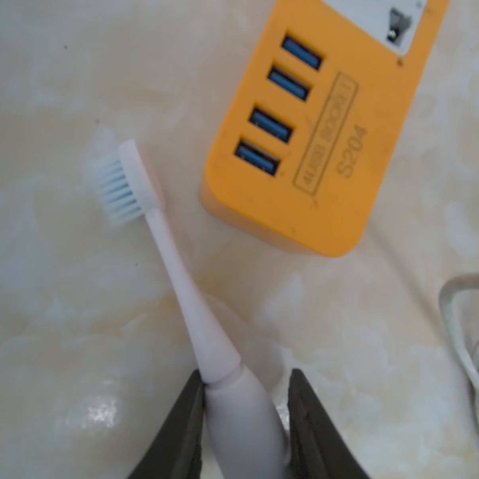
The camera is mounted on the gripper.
Prompt: Reading the image from its top edge downward, does the orange power strip at (346, 166) come after the white electric toothbrush at (183, 298)?
Response: no

Prompt: Suppose the image is rotated so its left edge becomes the top edge. Would the orange power strip at (346, 166) be above or below the white electric toothbrush at (183, 298)?
Response: below

Prompt: If you crop this photo from the bottom edge upward, is the white electric toothbrush at (183, 298) the last of the two to be cut away, compared with the orange power strip at (346, 166)?
Response: no

Prompt: For a person standing where the camera is and facing the same way, which hand, right or left, is farther from the orange power strip at (346, 166)?
Response: left

